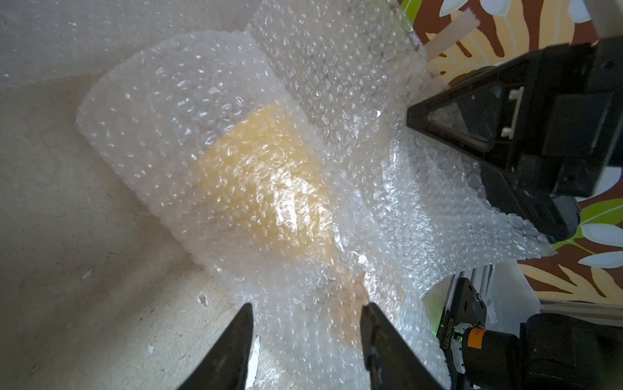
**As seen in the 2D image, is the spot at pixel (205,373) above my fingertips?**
no

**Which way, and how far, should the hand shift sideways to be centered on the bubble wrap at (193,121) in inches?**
left: 2 inches

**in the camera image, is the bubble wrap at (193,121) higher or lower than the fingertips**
higher

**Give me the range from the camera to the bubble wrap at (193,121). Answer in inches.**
4 inches

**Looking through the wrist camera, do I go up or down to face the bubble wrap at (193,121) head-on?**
up

